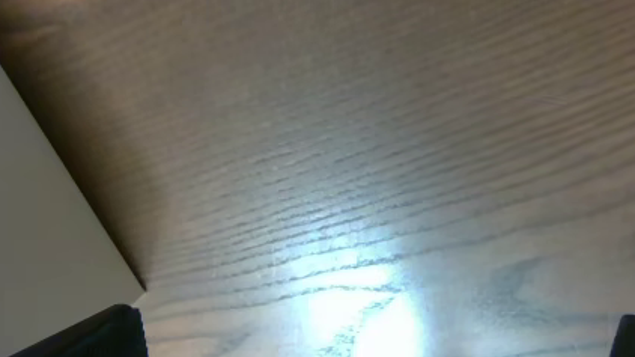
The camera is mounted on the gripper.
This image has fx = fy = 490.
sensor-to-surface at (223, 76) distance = 0.238 meters
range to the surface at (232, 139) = 0.247 meters
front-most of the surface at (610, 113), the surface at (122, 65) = the surface at (610, 113)
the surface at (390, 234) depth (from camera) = 0.246 meters
